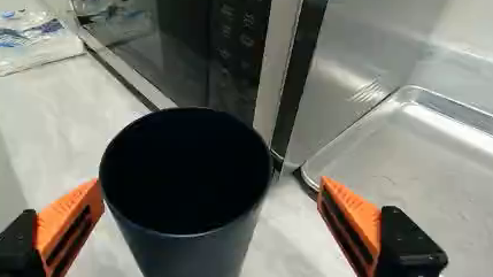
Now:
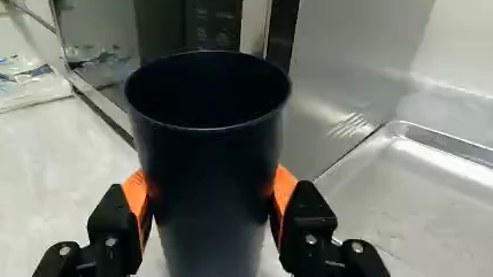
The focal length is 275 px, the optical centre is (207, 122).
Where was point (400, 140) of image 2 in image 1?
[411, 105]
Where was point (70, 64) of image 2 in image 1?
[79, 19]
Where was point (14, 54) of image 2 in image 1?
[22, 8]
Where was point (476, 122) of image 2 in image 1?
[489, 90]
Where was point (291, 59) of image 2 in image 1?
[317, 42]
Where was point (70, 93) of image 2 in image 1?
[83, 51]
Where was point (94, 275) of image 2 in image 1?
on the gripper
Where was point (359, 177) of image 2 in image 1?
[366, 142]
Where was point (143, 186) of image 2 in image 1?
moved
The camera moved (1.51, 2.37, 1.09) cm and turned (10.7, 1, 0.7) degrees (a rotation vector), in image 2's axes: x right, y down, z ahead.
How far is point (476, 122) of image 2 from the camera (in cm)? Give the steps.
Same point in image 1: (489, 90)
Lens distortion: too large to triangulate
Estimated depth ≈ 41.2 cm
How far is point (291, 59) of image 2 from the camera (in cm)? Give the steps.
Same point in image 1: (317, 42)
Lens distortion: small
With the camera's turn undone = (317, 42) rotated by (-10.7, -1, -0.7) degrees = (307, 95)
Parallax in y = 95 − 59 = 36 px
Pixels from centre = 95 − 122 = -27 px
Depth = (focal length × move down − pixels from centre × move ahead) ÷ parallax = (275 × 2.37 − (-27) × 1.09) ÷ 36 = (651.75 − (-29.43)) ÷ 36 = 681.18 ÷ 36 = 18.9 cm
